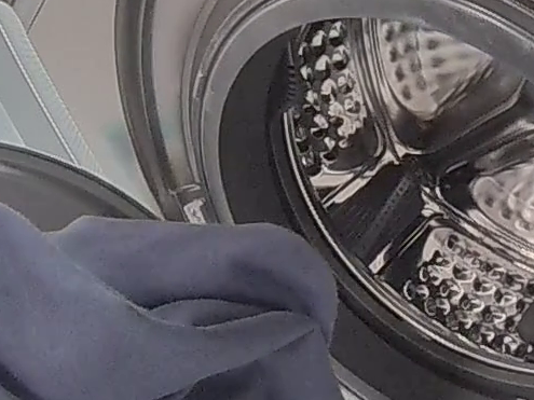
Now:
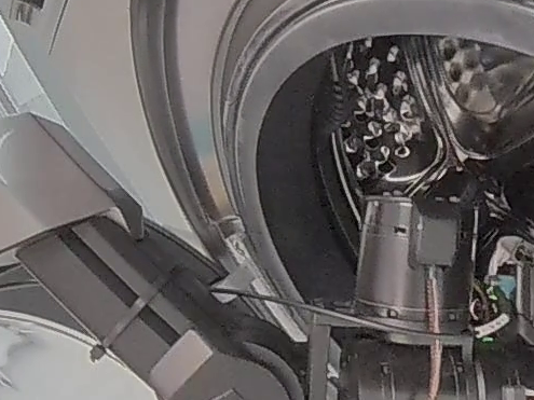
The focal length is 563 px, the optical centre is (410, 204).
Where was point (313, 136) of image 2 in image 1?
[268, 120]
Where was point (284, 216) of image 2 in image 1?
[239, 186]
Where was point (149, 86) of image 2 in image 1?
[125, 64]
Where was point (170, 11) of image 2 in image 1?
out of view
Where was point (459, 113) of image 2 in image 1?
[398, 111]
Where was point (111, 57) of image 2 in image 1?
[91, 37]
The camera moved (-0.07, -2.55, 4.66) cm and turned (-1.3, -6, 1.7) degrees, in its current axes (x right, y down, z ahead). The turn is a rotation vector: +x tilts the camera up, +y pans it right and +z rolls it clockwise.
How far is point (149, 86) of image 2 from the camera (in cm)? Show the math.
Match in image 1: (125, 64)
Lens distortion: too large to triangulate
Depth by eye ≈ 30.2 cm
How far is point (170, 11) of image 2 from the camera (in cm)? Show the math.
Match in image 1: out of view, so can't triangulate
Depth by eye ≈ 24.8 cm
